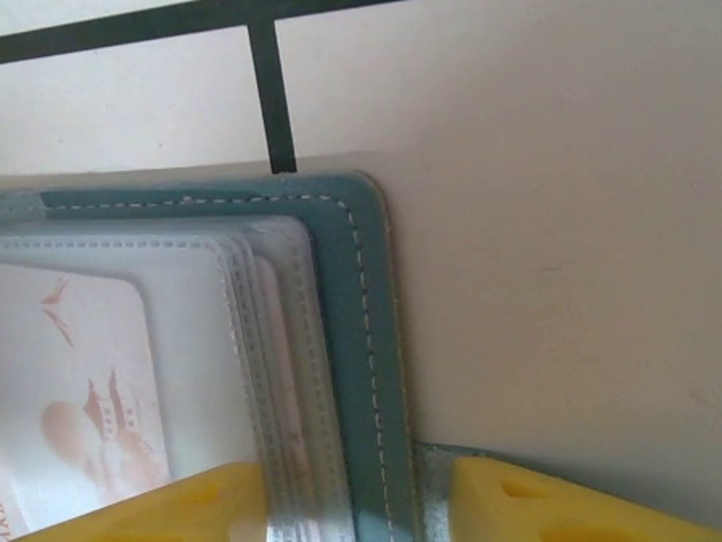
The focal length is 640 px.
What's the camera depth reading for the point at column 586, row 258 in m? Round it.

0.08 m.

Work out how far the point at column 301, row 169 is from the camera's viewpoint. I need it in m. Round it.

0.08 m.

What's the range from the camera to the point at column 90, row 240 in m? Round it.

0.09 m.

What's the range from the camera to the point at column 674, row 15 in m? Round it.

0.06 m.

The point at column 187, row 214 is how far from the camera in m? Round it.

0.09 m.

Find the real distance, not the image one, between the point at column 325, row 475 and the point at column 187, row 214. I need it in m. Round it.

0.04 m.

From the camera, how far is the point at column 340, row 338 in m? Round it.

0.09 m.

